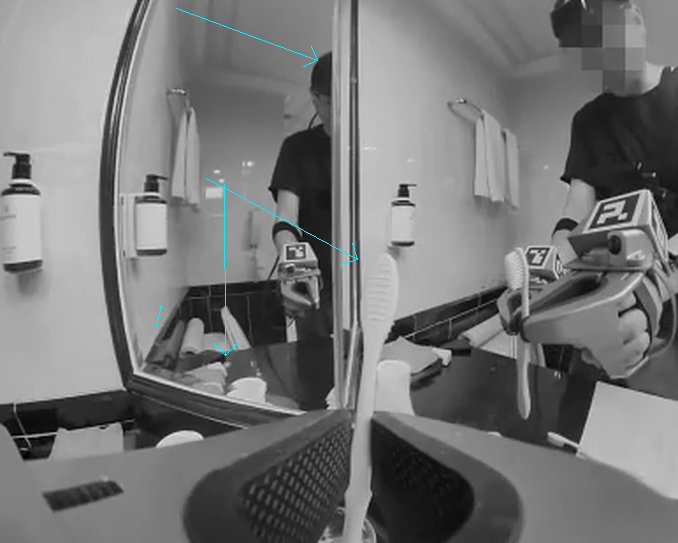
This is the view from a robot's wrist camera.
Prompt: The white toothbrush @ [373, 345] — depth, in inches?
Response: 4.5

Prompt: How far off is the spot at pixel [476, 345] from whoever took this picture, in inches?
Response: 38.4

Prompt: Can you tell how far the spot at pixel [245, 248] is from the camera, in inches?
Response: 60.4

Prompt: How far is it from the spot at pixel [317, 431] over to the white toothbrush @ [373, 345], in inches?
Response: 1.7

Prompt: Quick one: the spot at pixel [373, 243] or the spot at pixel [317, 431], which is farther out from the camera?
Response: spot at pixel [373, 243]

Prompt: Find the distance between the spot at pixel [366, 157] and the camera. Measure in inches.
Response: 25.3

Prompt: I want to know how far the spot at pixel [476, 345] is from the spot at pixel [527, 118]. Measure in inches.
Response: 50.9

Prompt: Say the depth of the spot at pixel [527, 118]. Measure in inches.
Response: 45.5

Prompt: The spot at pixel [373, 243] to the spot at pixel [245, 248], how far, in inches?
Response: 42.2

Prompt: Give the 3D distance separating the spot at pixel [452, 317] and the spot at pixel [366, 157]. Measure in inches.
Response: 27.3

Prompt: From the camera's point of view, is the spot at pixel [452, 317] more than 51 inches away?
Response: no

